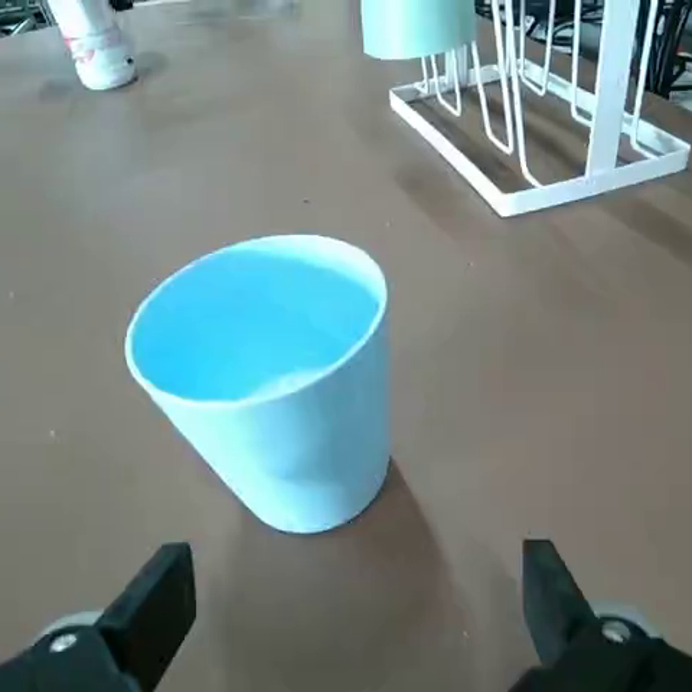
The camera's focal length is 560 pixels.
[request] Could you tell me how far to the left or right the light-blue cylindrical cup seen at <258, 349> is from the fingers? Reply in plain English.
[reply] Laterally, the light-blue cylindrical cup seen at <258, 349> lies away from the gripper tips by 4.3 centimeters left.
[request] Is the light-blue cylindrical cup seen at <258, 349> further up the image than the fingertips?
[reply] Yes.
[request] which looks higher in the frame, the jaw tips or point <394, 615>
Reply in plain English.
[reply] The jaw tips are higher in the frame.
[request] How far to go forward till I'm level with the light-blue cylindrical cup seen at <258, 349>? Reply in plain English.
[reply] The fingertips would draw level with the light-blue cylindrical cup seen at <258, 349> after a forward move of 6.4 centimeters.
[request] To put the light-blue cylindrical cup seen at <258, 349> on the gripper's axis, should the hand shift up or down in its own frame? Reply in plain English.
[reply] In the end effector's frame, pointing straight at the light-blue cylindrical cup seen at <258, 349> requires the gripper to move up.
